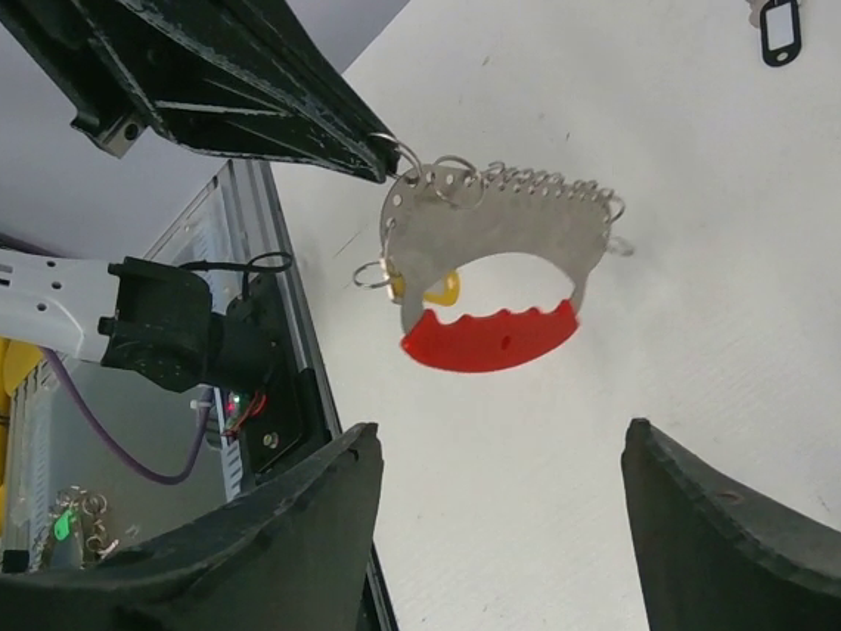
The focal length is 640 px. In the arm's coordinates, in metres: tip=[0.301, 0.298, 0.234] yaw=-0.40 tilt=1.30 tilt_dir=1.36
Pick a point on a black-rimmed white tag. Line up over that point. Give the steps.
Black-rimmed white tag: pixel (778, 37)
Where the gripper would land: (749, 523)
Offset right in the image ≈ 0.057 m
Offset up in the image ≈ 0.283 m
Image right, in the arm's axes = (cos(yaw), sin(yaw)) = (cos(-0.40), sin(-0.40)) = (0.921, -0.389)
Image up, in the arm's axes = (-sin(yaw), cos(yaw)) = (0.389, 0.921)
Move = offset right * image right + offset up * image up = 0.057 * (0.921, -0.389) + 0.283 * (0.389, 0.921) = (0.163, 0.238) m
Target = tip + move = (0.301, 0.298) + (0.163, 0.238) = (0.464, 0.536) m
Length of the move = sqrt(0.163^2 + 0.238^2) = 0.288 m
Lined up already (within 0.02 m)? 0.288 >= 0.02, so no
